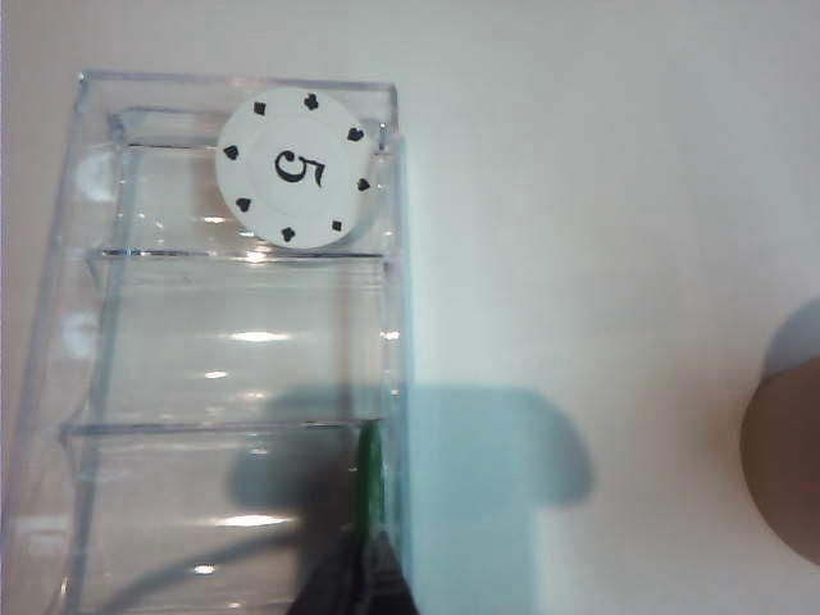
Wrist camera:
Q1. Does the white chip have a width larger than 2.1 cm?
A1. Yes.

